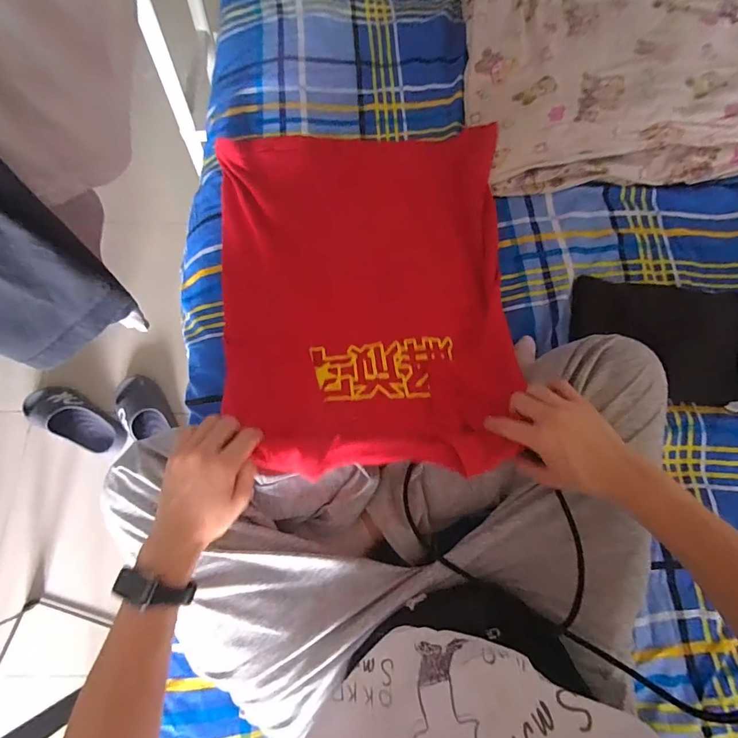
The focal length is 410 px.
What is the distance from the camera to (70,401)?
1.043 metres

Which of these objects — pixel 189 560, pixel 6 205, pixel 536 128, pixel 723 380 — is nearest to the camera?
pixel 6 205

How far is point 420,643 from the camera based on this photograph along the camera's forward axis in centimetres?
39.4

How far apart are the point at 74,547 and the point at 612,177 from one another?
140.7 centimetres

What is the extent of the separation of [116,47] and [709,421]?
34.80 inches

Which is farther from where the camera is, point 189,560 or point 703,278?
point 703,278

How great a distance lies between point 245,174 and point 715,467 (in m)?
0.813

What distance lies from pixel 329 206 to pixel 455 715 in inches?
25.54

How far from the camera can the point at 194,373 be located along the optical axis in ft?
2.028

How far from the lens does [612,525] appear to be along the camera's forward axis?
444 mm

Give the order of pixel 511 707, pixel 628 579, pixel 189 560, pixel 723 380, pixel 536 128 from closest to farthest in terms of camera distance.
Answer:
pixel 511 707
pixel 189 560
pixel 628 579
pixel 723 380
pixel 536 128

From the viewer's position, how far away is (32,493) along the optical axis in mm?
1021

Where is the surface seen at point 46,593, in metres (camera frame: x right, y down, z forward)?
(-0.764, 0.532, 0.977)

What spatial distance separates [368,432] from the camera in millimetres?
483

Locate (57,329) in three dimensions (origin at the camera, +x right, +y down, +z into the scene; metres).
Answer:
(-0.222, -0.028, 0.293)

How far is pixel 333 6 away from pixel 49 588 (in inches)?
55.10

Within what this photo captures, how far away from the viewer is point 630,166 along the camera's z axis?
67.4 centimetres

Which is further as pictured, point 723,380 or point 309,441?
point 723,380

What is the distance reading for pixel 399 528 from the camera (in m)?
0.504

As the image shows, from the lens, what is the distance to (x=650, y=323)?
61.5cm

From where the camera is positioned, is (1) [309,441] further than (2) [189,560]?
Yes

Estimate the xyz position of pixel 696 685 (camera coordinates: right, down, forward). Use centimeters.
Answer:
(39.0, 37.7, 49.1)

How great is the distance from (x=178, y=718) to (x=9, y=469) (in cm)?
89.9
